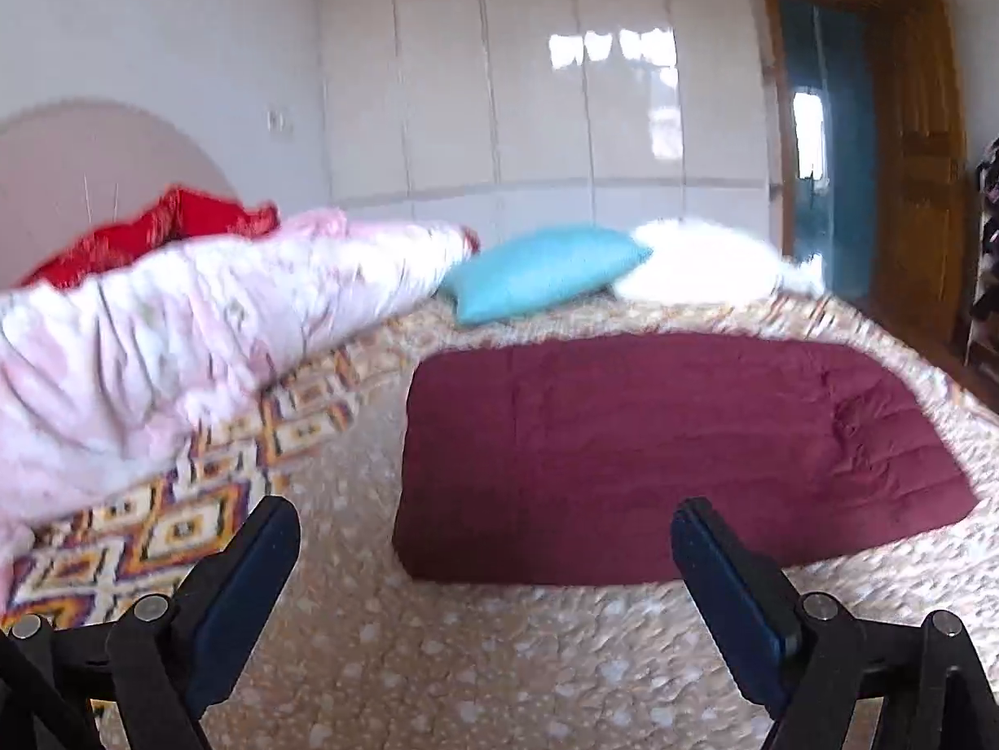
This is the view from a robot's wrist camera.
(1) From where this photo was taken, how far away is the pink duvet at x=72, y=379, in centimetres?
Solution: Approx. 45 centimetres.
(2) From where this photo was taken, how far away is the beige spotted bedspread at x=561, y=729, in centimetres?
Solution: Approx. 23 centimetres.
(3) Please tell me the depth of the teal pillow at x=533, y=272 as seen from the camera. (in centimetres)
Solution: Approx. 100 centimetres.
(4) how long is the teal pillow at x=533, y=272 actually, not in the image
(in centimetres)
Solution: Approx. 40 centimetres.
